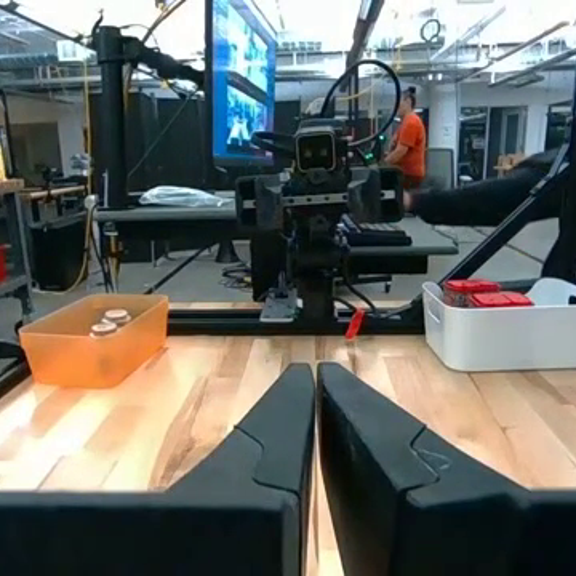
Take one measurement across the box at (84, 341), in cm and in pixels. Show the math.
Physical size ≈ 18.8 cm
Opposite edges: (21, 341), (164, 341)
Apparent size = 164 - 21 = 143 px
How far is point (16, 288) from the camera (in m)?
3.60
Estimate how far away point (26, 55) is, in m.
4.79
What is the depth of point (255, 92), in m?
1.37
